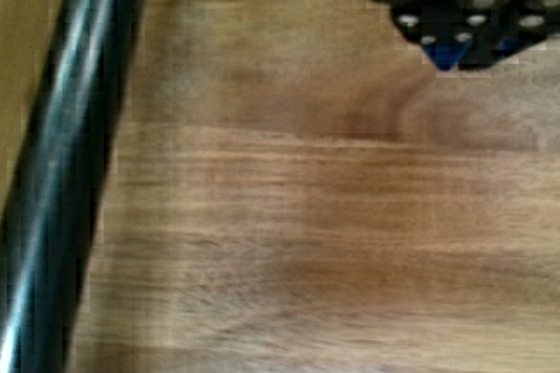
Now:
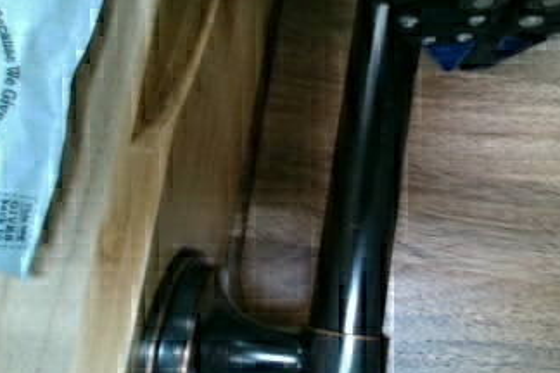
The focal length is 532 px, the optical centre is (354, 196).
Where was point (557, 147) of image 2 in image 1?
[217, 191]
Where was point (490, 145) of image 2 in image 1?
[140, 195]
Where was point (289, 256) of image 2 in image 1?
out of view
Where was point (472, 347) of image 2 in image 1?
out of view
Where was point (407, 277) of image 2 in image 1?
hidden
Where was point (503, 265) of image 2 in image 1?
[145, 330]
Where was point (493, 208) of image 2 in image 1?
[138, 265]
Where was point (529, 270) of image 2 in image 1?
[175, 334]
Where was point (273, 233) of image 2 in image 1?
out of view
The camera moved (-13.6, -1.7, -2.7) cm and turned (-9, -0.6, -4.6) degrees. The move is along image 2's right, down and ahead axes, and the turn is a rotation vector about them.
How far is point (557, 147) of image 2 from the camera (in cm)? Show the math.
In image 1: (217, 191)
Lens distortion: small
Corrected for the turn = (217, 191) rotated by (9, 0.6, 4.6) degrees = (225, 96)
Parallax in x = 225 - 557 = -332 px
Pixels from centre = 225 - 354 = -129 px
Depth = (focal length × move right - pixels from centre × move ahead) / parallax = (532 × (-13.6) - (-129) × (-2.7)) / (-332) = (-7235.2 - 348.3) / (-332) = -7583.5 / (-332) = 22.8 cm
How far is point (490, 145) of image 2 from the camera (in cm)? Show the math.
In image 1: (140, 195)
Lens distortion: small
Corrected for the turn = (140, 195) rotated by (9, 0.6, 4.6) degrees = (147, 94)
Parallax in x = 147 - 490 = -343 px
Pixels from centre = 147 - 354 = -207 px
Depth = (focal length × move right - pixels from centre × move ahead) / parallax = (532 × (-13.6) - (-207) × (-2.7)) / (-343) = (-7235.2 - 558.9) / (-343) = -7794.1 / (-343) = 22.7 cm
